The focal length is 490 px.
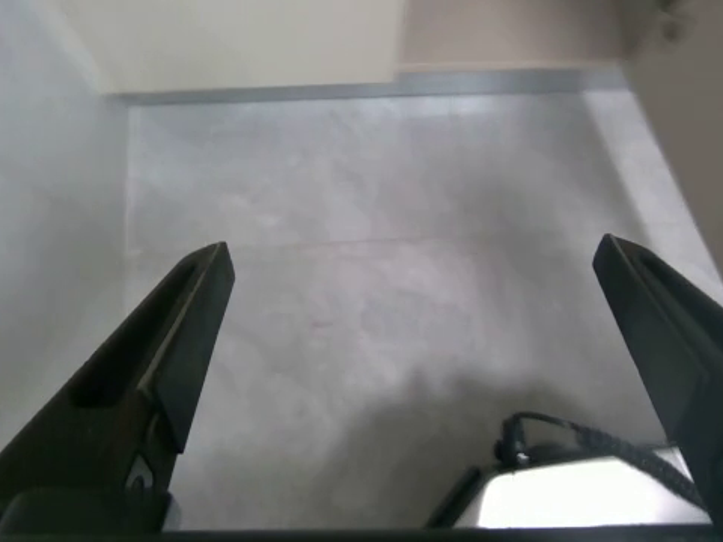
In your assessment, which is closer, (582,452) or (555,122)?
(582,452)

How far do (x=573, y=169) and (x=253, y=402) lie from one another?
65.8 centimetres

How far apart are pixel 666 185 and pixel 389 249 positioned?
0.51 m

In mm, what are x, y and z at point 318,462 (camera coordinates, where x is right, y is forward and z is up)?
(-61, 714, -279)

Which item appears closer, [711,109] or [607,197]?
[711,109]

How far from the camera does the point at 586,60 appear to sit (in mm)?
765

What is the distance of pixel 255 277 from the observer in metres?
0.78

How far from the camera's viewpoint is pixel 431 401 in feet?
2.43

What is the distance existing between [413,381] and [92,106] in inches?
23.64

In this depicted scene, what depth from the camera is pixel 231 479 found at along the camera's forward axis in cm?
70.6

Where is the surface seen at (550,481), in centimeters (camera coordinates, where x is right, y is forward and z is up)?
(18.9, 47.9, -21.0)

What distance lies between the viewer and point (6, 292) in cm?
50.5

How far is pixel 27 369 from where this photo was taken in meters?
0.53

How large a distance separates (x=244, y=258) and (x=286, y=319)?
0.12 m

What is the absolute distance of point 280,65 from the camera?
0.71 metres

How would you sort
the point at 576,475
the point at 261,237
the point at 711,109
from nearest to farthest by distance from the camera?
the point at 576,475
the point at 711,109
the point at 261,237

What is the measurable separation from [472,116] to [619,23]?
27.1cm

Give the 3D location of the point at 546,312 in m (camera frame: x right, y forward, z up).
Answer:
(0.299, 0.780, -0.067)

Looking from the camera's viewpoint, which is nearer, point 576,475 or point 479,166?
point 576,475

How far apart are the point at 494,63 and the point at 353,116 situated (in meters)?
0.25

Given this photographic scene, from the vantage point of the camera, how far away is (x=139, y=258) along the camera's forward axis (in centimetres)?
77.9

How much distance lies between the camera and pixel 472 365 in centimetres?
75.5

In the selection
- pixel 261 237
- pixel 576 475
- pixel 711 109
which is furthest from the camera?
pixel 261 237
